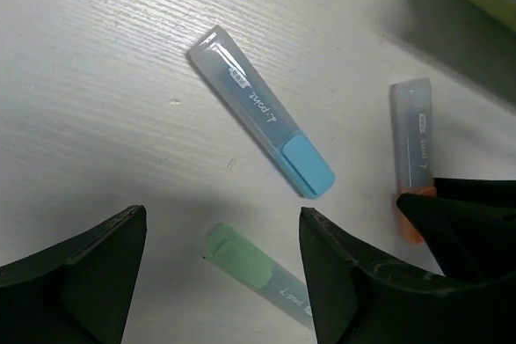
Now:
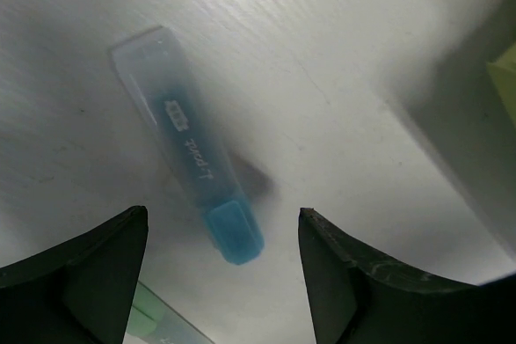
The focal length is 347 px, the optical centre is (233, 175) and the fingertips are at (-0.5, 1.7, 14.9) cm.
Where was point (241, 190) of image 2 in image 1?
[299, 128]
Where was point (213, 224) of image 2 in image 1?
[287, 160]
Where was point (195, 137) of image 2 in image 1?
[255, 92]
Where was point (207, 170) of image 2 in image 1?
[271, 114]
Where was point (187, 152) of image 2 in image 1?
[252, 103]
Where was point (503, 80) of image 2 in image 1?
out of view
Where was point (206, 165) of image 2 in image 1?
[269, 111]
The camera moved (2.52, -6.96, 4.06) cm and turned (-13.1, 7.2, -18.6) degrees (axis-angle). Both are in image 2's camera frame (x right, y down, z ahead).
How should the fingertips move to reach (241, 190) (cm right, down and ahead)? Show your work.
In image 1: (299, 128)
Lens distortion: small
Without the rotation = (299, 128) rotated by (13.1, -7.2, 18.6) degrees = (282, 64)
Disparity in y = 64 - 190 = -126 px
Pixels from centre = 64 - 175 = -111 px
Depth = (focal length × move down - pixels from centre × move ahead) / disparity = (347 × (-6.96) - (-111) × 4.06) / (-126) = (-2415.12 - (-450.66)) / (-126) = -1964.46 / (-126) = 15.6 cm
Right of the camera = (x - centre x) × depth / focal length = (241 - 233) × 15.6 / 347 = 0.4 cm
Down from the camera = (y - centre y) × depth / focal length = (190 - 175) × 15.6 / 347 = 0.7 cm
From the fingertips = (right, down, depth) - fingertips = (0.4, 0.7, 15.6) - (-0.5, 1.7, 14.9) = (0.9, -1.0, 0.7) cm
Between the fingers? maybe
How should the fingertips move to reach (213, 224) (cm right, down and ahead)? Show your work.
In image 1: (287, 160)
Lens distortion: small
Without the rotation = (287, 160) rotated by (13.1, -7.2, 18.6) degrees = (260, 92)
Disparity in y = 92 - 224 = -132 px
Pixels from centre = 92 - 175 = -83 px
Depth = (focal length × move down - pixels from centre × move ahead) / disparity = (347 × (-6.96) - (-83) × 4.06) / (-132) = (-2415.12 - (-336.98)) / (-132) = -2078.14 / (-132) = 15.7 cm
Right of the camera = (x - centre x) × depth / focal length = (213 - 233) × 15.7 / 347 = -0.9 cm
Down from the camera = (y - centre y) × depth / focal length = (224 - 175) × 15.7 / 347 = 2.2 cm
From the fingertips = (right, down, depth) - fingertips = (-0.9, 2.2, 15.7) - (-0.5, 1.7, 14.9) = (-0.4, 0.5, 0.8) cm
Between the fingers? maybe
